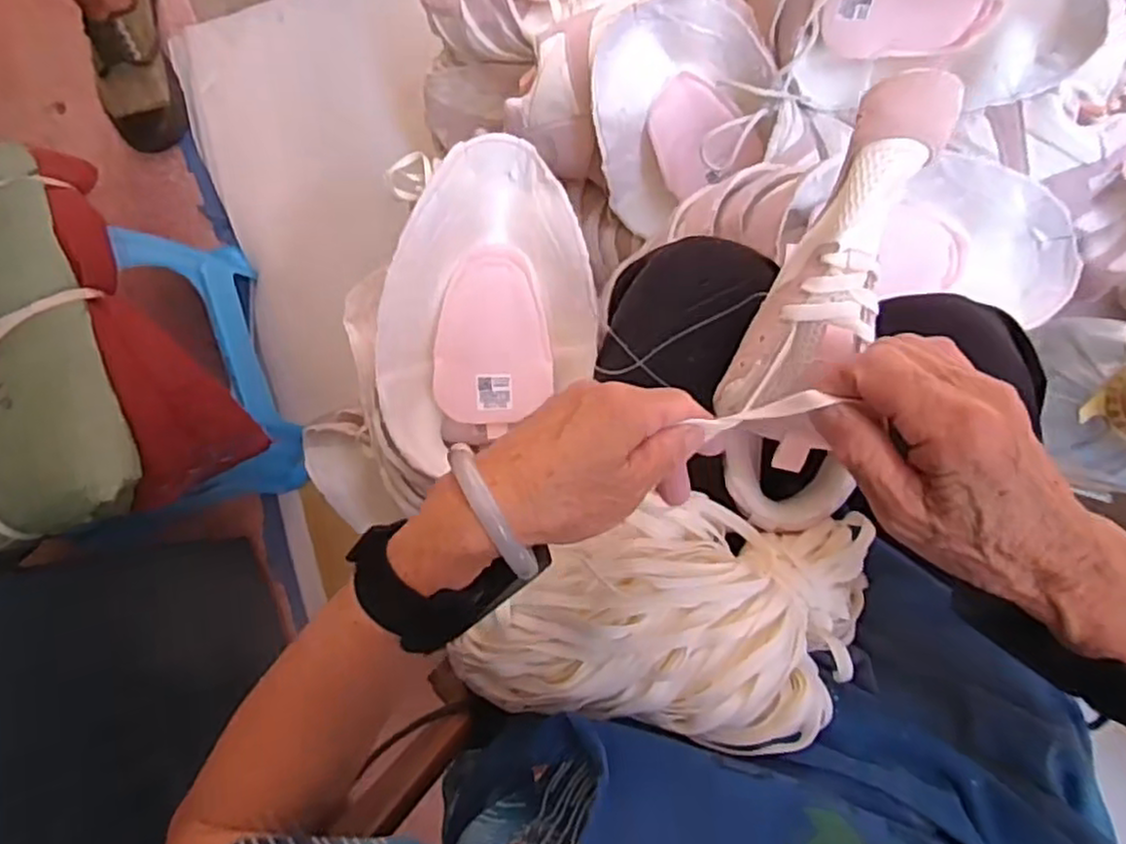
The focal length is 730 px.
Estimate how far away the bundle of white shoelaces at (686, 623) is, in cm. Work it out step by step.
Edge pixels: (446, 650), (832, 709)
Actual size ≈ 22.2 cm
Apparent size = √((832 − 446)² + (709 − 650)²) = 390 px
Depth = focal length × actual size ÷ apparent size = 730 × 22.2 ÷ 390 = 41.6 cm
